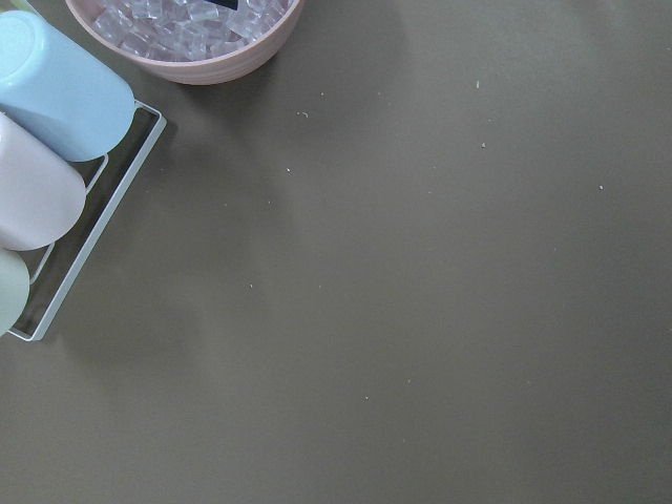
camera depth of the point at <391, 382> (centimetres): 41.5
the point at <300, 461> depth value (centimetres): 40.5
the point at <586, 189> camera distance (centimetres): 44.0
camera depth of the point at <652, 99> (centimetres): 45.1
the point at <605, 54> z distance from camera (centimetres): 45.7
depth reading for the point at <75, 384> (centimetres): 41.2
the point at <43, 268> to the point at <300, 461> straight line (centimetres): 27.7
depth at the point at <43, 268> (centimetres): 42.4
